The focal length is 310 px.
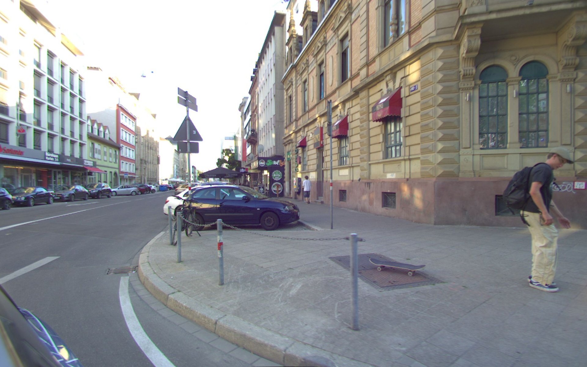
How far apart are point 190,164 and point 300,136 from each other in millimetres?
14570

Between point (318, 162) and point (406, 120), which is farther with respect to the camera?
point (318, 162)

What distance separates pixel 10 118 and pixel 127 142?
3646cm

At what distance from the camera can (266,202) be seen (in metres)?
9.42

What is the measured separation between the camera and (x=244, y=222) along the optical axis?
9471 mm

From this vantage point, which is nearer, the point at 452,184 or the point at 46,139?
the point at 452,184

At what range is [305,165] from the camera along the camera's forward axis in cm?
2169

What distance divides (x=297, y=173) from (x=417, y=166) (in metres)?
14.1

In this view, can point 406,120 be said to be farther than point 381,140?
No

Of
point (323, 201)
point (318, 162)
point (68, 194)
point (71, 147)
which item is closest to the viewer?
point (323, 201)

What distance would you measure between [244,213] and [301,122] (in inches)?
543

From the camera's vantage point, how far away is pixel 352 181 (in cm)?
1395

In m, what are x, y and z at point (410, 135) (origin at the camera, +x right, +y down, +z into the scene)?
(3.93, -1.49, 9.85)

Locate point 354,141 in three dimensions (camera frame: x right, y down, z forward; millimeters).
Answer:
(2984, -1813, 13941)

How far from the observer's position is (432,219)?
8.69 meters

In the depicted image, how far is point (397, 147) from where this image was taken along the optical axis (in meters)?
10.7

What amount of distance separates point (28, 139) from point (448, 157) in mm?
36418

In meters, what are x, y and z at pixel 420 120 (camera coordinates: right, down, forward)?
(4.07, -1.86, 9.44)

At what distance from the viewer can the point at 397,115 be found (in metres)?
10.8

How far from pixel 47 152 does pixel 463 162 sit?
127 ft

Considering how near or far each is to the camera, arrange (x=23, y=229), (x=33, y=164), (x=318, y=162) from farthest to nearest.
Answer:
(x=33, y=164), (x=318, y=162), (x=23, y=229)

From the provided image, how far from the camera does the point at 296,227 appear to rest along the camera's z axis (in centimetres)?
950

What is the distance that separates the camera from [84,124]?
4172 centimetres
